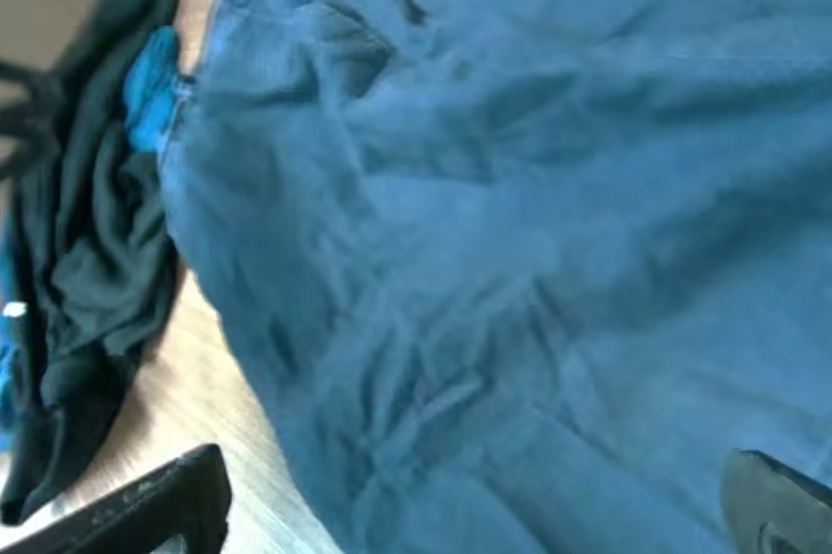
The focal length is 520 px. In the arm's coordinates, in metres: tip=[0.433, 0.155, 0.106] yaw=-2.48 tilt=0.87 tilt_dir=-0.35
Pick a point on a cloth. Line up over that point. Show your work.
Cloth: pixel (585, 232)
Spot straight below the gripper: (653, 452)
Error right in the image ≈ -0.018 m
Error up in the image ≈ 0.085 m
Image right, in the arm's axes = (cos(yaw), sin(yaw)) = (cos(-2.48), sin(-2.48)) = (-0.789, -0.614)
Image up, in the arm's axes = (-sin(yaw), cos(yaw)) = (0.614, -0.789)
Move = error right * image right + error up * image up = -0.018 * (-0.789, -0.614) + 0.085 * (0.614, -0.789) = (0.066, -0.056) m
New position = tip + move = (0.433, 0.155) + (0.066, -0.056) = (0.499, 0.099) m
Distance to move = sqrt(0.066^2 + (-0.056)^2) = 0.087 m
Lined up already (within 0.02 m)? 0.087 >= 0.02, so no
